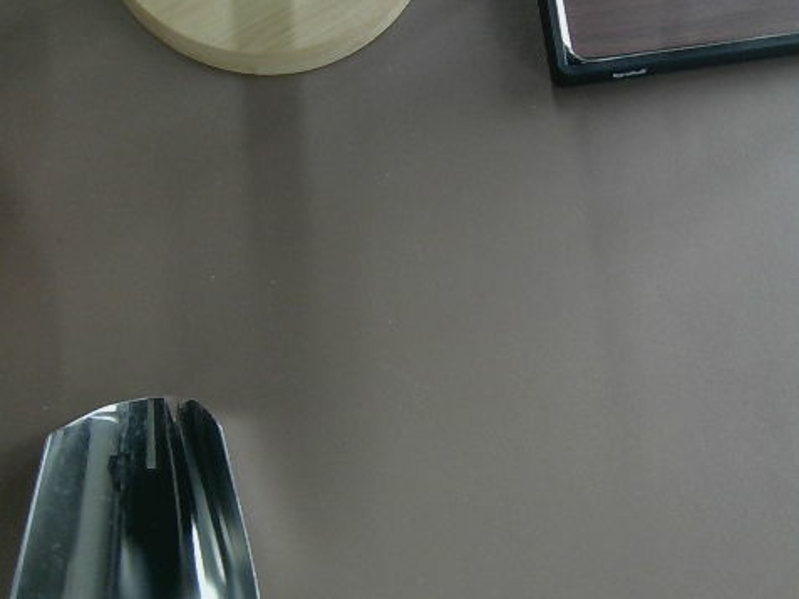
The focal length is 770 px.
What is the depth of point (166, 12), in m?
0.33
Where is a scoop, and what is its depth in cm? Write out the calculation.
Pixel: (128, 569)
Edge pixels: (17, 558), (252, 558)
Size in pixels = 252 - 17 = 235 px
Physical size ~ 8.8 cm
Depth = focal length * physical size / size in pixels = 770 * 8.8 / 235 = 28.8 cm
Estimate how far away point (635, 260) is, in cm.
35.1
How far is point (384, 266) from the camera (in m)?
0.34
